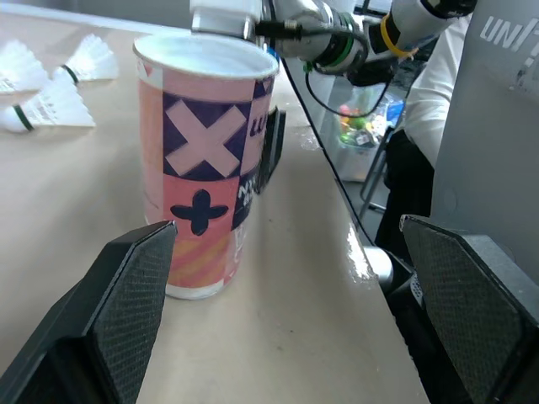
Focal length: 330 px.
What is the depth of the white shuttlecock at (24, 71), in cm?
37.9
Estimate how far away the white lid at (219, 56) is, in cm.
14.9
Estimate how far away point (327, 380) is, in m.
0.186
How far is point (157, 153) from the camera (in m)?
0.158
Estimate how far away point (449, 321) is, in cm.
7.8
